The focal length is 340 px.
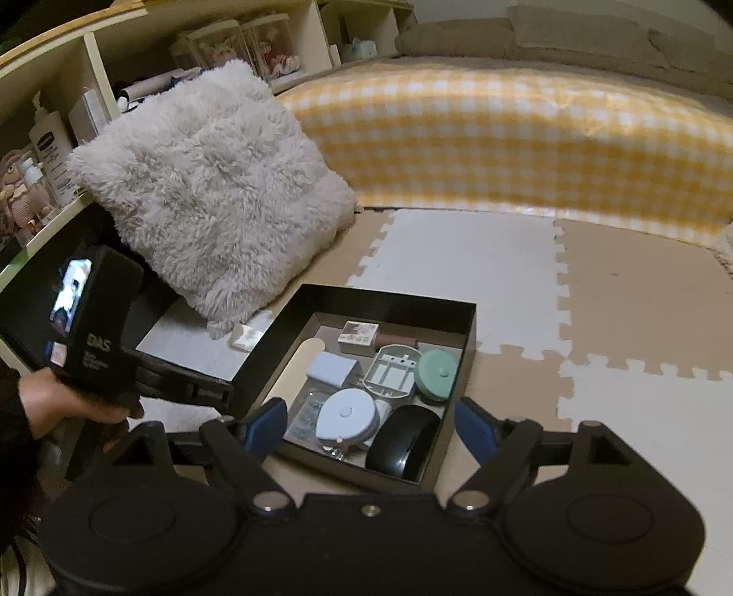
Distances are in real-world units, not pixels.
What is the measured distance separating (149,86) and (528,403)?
78.0cm

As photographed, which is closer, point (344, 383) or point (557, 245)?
point (344, 383)

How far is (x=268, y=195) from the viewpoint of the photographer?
0.433 metres

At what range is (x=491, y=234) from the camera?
0.494m

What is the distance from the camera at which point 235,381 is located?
30.1 cm

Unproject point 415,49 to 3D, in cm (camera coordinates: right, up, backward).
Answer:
(18.4, 118.5, -115.5)

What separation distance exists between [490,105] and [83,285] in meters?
0.495

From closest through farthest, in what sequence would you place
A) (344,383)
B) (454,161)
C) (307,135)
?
(344,383), (454,161), (307,135)

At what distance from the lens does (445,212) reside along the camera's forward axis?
56.4cm

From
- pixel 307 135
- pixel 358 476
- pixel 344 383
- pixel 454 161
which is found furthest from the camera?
pixel 307 135

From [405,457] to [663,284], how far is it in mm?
417

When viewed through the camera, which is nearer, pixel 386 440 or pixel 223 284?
pixel 386 440

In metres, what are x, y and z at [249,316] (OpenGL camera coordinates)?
(-0.174, 0.002, -0.456)

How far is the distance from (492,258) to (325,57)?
2.616ft

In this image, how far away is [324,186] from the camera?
0.509 m

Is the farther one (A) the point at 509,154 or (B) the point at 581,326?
(A) the point at 509,154

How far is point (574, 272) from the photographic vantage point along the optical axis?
15.70 inches

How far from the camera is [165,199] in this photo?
35.0 centimetres

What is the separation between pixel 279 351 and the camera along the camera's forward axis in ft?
1.179

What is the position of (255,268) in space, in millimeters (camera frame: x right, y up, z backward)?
(-159, 66, -436)

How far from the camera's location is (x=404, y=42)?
3.809ft

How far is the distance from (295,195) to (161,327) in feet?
1.042

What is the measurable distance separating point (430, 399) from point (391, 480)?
12.2cm
